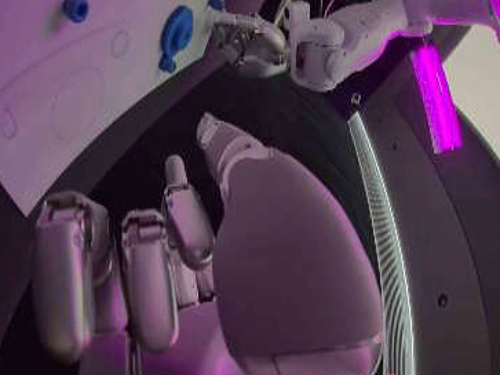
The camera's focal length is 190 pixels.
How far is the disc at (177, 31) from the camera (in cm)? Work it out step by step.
Physical size ≈ 7.6 cm
Edge pixels: (167, 70), (185, 6)
Size in pixels = √((185 - 167)² + (70 - 6)²) = 66 px
Depth = focal length × physical size / size in pixels = 190 × 7.6 / 66 = 21.9 cm
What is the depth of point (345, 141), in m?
1.986
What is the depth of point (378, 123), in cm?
189.7
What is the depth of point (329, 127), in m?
1.904
